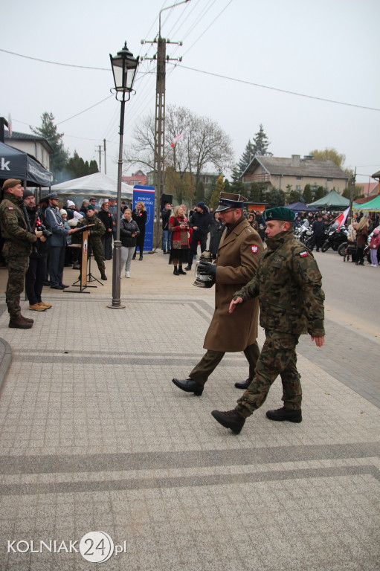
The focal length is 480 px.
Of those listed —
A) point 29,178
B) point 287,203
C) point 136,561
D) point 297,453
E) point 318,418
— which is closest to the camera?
point 136,561

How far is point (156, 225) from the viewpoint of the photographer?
20062mm

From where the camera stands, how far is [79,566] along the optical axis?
7.84ft

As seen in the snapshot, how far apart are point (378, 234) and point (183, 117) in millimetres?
45106

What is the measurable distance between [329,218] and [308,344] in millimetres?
27399

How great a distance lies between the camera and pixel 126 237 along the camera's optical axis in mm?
11250

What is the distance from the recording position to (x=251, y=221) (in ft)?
56.7

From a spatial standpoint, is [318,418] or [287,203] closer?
[318,418]

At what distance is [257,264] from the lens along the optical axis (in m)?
4.12

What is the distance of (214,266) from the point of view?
4.26m

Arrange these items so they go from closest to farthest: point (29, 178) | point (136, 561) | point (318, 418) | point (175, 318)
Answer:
point (136, 561) < point (318, 418) < point (175, 318) < point (29, 178)

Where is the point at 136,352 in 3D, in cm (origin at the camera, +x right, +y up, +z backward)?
(-66, -83, -588)

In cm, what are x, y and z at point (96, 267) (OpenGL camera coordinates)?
(-270, 52, -1379)

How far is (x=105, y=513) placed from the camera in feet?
9.11

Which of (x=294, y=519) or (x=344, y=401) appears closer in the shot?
(x=294, y=519)

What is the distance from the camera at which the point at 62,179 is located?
71.0 m

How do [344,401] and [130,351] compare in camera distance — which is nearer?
[344,401]

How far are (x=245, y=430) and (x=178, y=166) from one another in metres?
60.6

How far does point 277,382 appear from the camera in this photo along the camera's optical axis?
5203 mm

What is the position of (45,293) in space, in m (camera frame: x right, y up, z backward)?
(-2.81, -0.15, -9.31)

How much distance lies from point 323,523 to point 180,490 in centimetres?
88

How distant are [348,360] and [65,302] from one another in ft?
16.1

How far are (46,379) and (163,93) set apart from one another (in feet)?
55.1
